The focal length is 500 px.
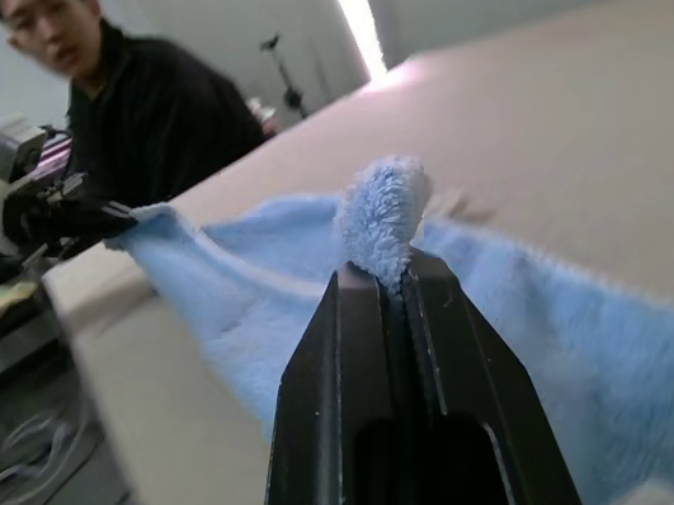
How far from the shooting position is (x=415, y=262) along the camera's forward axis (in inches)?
3.29

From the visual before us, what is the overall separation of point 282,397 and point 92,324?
0.405 meters

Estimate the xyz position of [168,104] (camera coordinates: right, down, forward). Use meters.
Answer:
(-0.313, -0.275, 0.915)

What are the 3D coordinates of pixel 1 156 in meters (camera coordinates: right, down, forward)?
(-0.228, -0.065, 0.334)

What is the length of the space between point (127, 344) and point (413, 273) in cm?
31.4

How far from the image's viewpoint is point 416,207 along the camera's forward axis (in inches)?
3.69

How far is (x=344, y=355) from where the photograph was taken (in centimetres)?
6.6

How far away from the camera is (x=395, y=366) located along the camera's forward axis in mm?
70

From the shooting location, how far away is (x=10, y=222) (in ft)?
1.189

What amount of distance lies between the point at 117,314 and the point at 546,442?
1.321ft

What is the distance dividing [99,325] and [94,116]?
2.197 ft

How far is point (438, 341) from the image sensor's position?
0.221ft

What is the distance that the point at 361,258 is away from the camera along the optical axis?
8.9 centimetres

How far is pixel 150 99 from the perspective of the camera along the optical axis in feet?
2.996

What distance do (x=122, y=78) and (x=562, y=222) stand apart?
2.927 feet

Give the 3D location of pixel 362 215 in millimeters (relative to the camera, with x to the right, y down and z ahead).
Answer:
(5, -7, 96)

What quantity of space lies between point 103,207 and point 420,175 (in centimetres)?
35.4

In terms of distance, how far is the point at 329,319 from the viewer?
0.074 m
